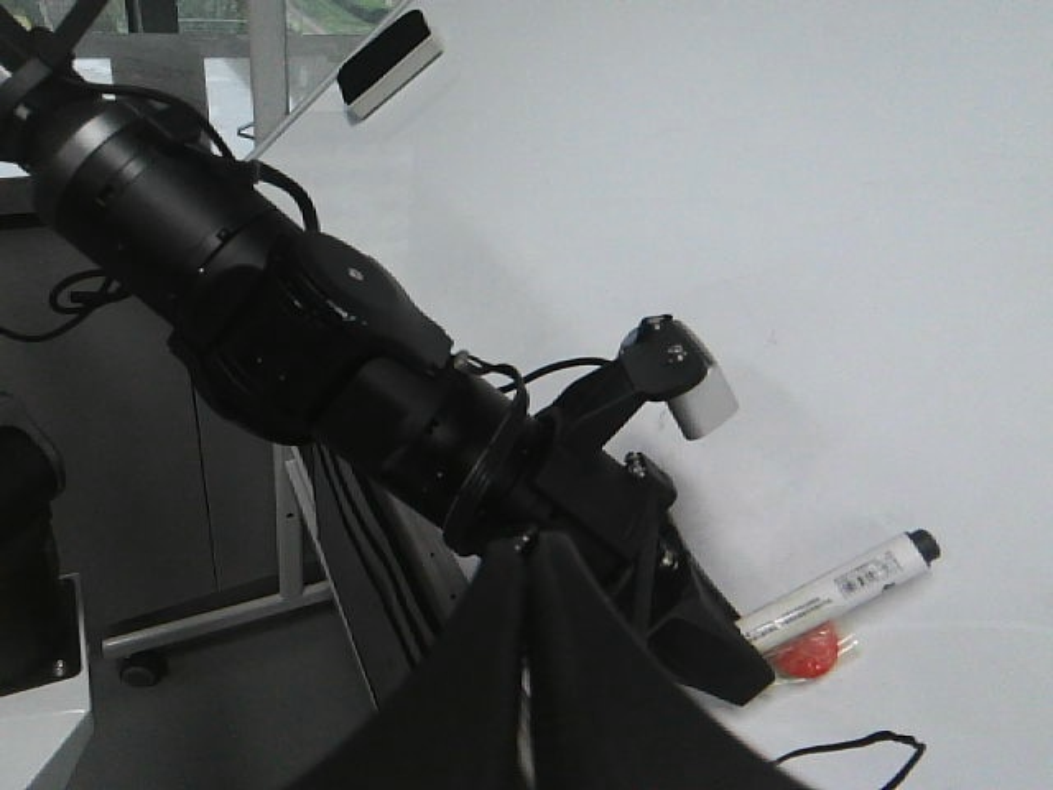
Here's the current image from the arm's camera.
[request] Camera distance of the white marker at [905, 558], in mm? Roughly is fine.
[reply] 334 millimeters
